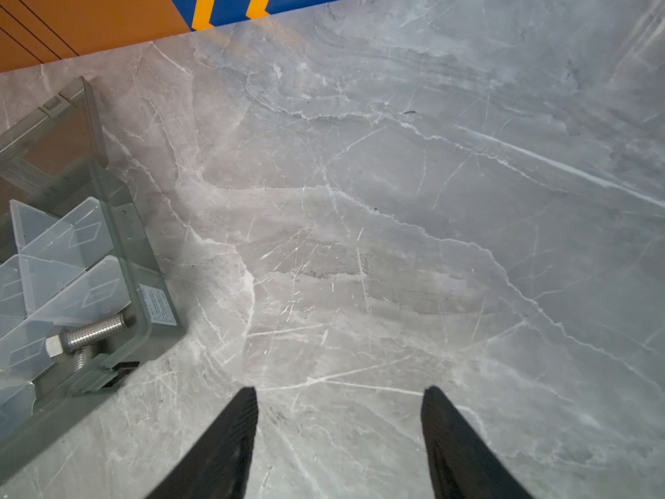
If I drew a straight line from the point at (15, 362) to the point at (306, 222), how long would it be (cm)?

roughly 26.0 centimetres

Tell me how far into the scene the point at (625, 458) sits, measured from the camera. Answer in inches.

roughly 6.2 inches

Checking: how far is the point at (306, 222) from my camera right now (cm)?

roughly 25.3 centimetres

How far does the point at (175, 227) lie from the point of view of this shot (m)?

roughly 0.285 metres

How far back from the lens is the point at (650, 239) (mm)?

roughly 187 millimetres

